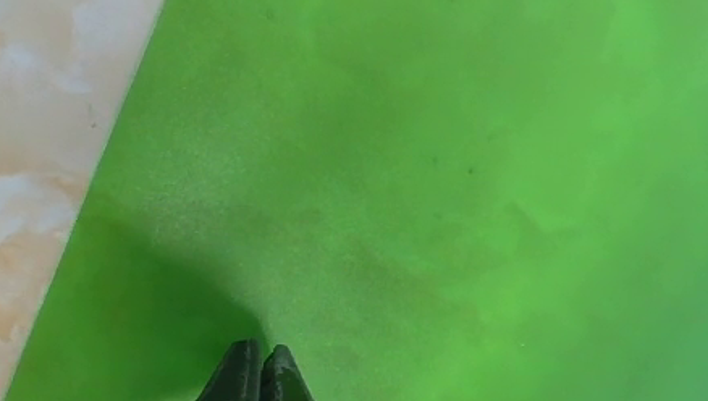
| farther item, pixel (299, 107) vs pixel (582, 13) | pixel (582, 13) |
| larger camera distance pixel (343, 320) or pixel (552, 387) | pixel (552, 387) |
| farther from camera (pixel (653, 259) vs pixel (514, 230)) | pixel (653, 259) |
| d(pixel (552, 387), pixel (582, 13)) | 10.1 centimetres |
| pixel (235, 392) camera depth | 10.8 centimetres |
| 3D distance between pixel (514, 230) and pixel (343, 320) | 5.2 centimetres |
